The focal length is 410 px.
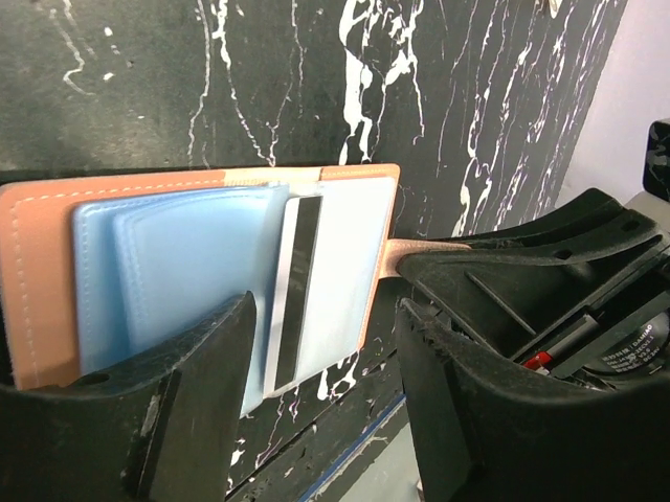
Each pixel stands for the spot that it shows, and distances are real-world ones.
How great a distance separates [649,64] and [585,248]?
49.3 centimetres

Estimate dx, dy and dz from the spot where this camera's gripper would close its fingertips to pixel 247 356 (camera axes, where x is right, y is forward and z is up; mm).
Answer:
(-25, -9, -16)

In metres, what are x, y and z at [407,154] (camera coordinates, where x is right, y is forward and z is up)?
(0.041, 0.210, 0.051)

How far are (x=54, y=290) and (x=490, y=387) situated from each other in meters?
0.096

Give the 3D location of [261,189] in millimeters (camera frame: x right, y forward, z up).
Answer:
(-22, 134, 21)

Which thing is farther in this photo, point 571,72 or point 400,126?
point 571,72

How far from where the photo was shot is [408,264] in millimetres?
216

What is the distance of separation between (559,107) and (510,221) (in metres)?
0.127

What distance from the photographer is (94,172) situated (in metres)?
0.097

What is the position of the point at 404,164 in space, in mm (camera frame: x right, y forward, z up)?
(40, 212, 46)

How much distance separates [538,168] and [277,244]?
1.304 ft

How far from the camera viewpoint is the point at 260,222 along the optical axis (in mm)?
138

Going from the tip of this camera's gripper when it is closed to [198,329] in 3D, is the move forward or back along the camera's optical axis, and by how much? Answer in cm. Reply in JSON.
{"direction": "back", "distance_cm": 4.2}

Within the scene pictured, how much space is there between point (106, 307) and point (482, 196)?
0.296 m

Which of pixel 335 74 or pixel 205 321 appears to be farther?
pixel 335 74

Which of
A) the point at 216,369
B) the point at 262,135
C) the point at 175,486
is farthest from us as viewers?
the point at 262,135

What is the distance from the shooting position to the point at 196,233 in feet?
0.391

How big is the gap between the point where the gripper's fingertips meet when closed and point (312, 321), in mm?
32

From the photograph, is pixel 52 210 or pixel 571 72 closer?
pixel 52 210

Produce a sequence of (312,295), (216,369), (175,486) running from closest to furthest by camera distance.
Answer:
(175,486), (216,369), (312,295)

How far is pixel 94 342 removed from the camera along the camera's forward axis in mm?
104

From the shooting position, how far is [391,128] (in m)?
0.190

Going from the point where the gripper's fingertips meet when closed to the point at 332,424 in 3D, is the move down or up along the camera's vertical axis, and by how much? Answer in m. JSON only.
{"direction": "down", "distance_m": 0.092}

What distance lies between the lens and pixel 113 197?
10.0 cm

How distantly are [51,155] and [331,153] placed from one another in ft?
0.323

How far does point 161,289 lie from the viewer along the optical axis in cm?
11.5

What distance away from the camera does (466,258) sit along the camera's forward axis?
0.210 m
